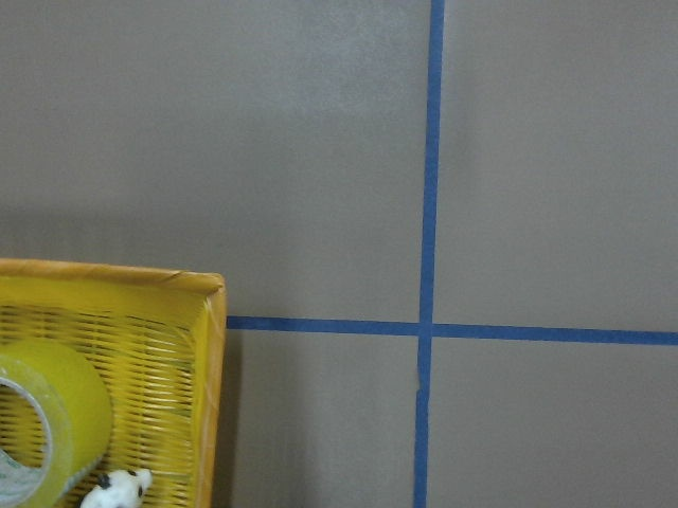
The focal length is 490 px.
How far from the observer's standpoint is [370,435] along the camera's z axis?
14.35 inches

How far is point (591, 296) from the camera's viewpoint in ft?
1.204

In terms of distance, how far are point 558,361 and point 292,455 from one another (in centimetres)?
21.0

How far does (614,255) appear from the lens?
1.206 feet

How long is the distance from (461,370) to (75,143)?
1.109 ft

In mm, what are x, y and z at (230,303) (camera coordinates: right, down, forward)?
(-82, 38, 366)

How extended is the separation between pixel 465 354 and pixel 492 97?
7.65 inches

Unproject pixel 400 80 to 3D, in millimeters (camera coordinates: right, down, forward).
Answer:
(46, -130, 371)

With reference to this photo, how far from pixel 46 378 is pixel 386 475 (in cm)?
24.4

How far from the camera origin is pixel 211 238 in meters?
0.368

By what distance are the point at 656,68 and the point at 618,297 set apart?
0.177 meters

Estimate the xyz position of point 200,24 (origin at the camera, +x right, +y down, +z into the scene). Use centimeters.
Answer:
(-10.6, -17.4, 37.3)

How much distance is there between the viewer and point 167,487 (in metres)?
0.356

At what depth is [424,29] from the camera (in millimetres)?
372

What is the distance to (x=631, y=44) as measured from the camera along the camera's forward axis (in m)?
0.371

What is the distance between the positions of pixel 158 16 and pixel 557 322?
0.381 meters

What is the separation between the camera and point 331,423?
1.195 feet

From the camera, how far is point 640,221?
1.207ft
